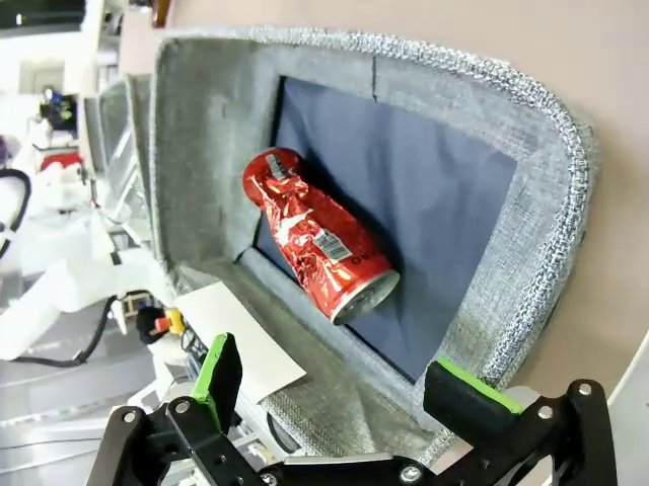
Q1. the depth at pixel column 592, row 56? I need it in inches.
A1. 4.7 inches

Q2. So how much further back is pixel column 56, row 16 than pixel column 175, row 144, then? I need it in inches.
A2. 125.5 inches

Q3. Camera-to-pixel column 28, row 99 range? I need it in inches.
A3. 145.2 inches

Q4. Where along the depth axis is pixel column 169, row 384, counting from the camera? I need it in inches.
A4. 42.6 inches

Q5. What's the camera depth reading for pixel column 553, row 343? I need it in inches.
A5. 6.4 inches

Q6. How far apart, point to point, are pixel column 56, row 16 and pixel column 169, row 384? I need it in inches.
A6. 221.5 inches

